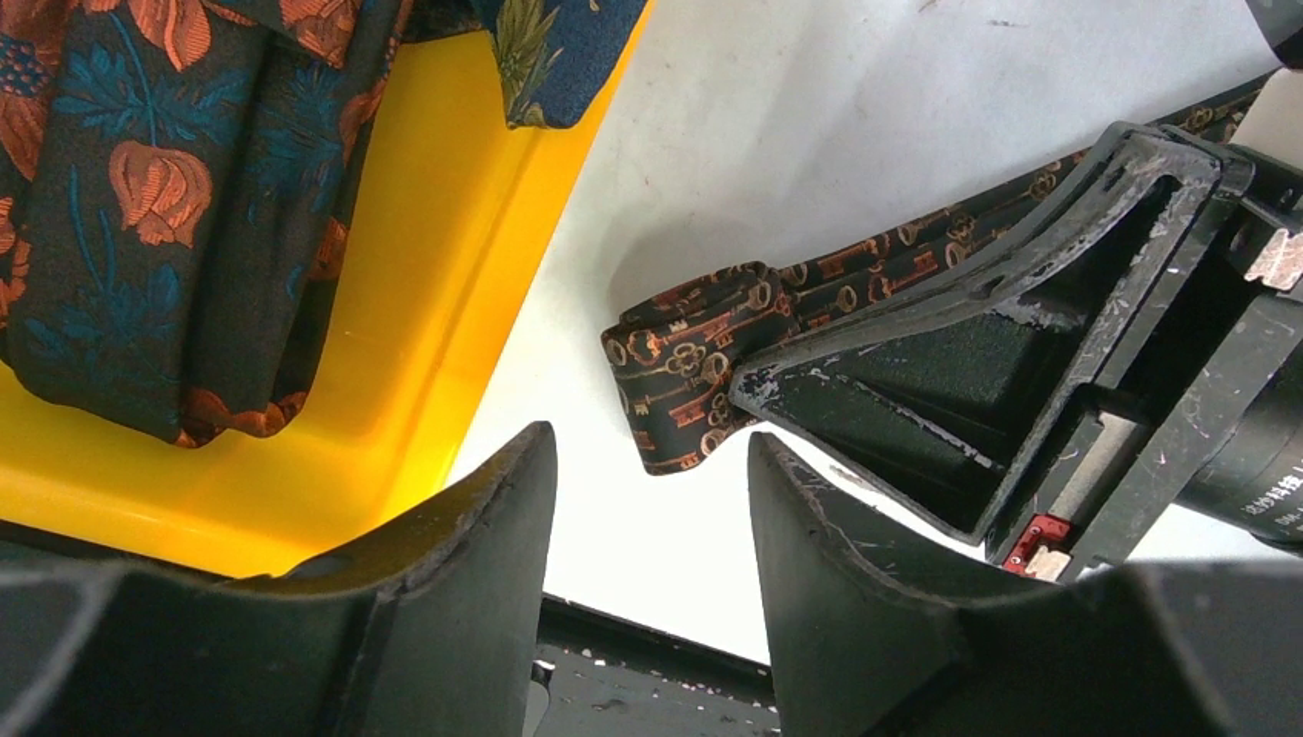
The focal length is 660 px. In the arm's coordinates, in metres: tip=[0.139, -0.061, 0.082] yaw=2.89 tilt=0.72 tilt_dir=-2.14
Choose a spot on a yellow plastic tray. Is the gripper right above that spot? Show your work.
Yellow plastic tray: at (232, 507)
Spot straight below the gripper: (585, 376)
Error right in the image ~ -0.094 m
Error up in the image ~ -0.017 m
Image right, in the arm's axes = (cos(yaw), sin(yaw)) = (cos(2.89), sin(2.89)) = (-0.969, 0.249)
Image up, in the arm's axes = (-sin(yaw), cos(yaw)) = (-0.249, -0.969)
Move = error right * image right + error up * image up = -0.094 * (-0.969, 0.249) + (-0.017) * (-0.249, -0.969) = (0.095, -0.007) m
New position = tip + move = (0.139, -0.061) + (0.095, -0.007) = (0.234, -0.068) m
Distance to move = sqrt(0.095**2 + (-0.007)**2) = 0.095 m
Lined up (within 0.02 m)? 0.095 >= 0.02, so no
